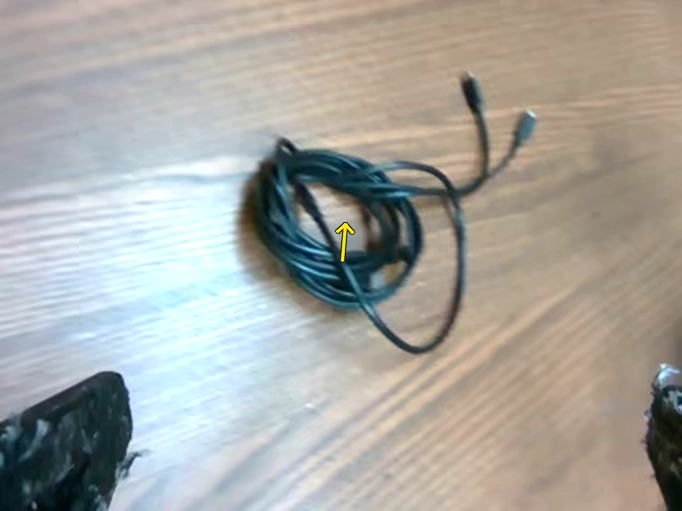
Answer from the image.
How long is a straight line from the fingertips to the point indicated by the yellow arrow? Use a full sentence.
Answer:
The separation between the fingertips and the point indicated by the yellow arrow measures 27.1 centimeters.
